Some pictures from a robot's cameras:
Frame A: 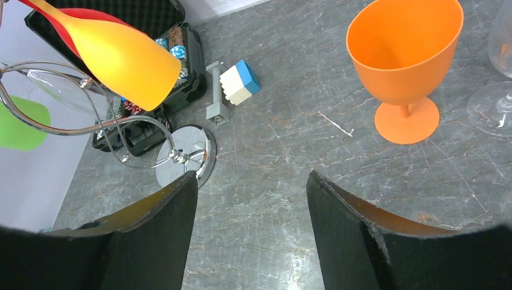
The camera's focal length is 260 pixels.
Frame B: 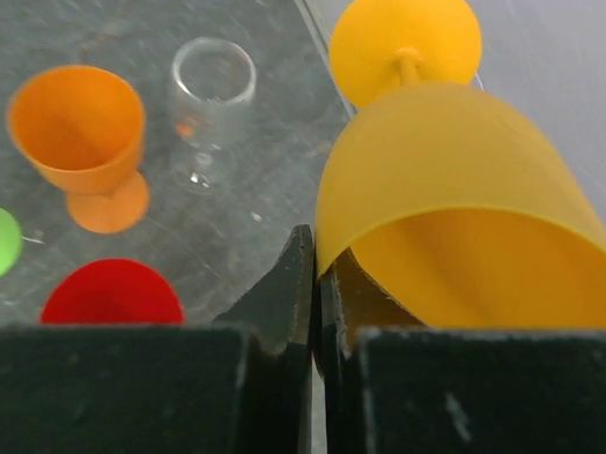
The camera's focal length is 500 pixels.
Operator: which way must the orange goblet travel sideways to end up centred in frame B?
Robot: right
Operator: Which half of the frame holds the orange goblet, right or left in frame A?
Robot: right
